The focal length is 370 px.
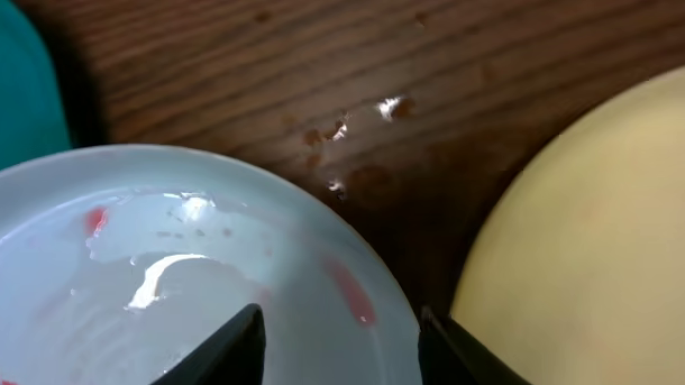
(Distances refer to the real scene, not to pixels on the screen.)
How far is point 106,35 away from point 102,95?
0.077 feet

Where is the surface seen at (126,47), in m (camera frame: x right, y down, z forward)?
(-0.084, -0.056, 0.140)

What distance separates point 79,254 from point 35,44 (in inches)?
3.12

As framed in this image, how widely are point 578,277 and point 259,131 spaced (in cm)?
12.4

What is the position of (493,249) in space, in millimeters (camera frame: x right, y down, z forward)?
(52, 20, 125)

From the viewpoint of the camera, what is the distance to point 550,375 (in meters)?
0.12

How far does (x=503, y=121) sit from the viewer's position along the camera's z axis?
131 mm

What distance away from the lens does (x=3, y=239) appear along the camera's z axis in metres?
0.12

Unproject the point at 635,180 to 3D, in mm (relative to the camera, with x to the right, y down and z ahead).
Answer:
(97, -4, 120)

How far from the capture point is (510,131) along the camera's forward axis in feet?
0.43

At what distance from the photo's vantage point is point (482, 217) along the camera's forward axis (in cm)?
13.4

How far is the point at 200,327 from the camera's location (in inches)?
5.20

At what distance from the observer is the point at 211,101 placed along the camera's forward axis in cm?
13.9

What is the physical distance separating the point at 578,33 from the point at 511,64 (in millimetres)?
25

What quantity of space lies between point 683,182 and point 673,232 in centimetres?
1.7

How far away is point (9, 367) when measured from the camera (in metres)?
0.14

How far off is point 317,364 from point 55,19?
6.57 inches

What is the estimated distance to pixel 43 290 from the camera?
12.9cm
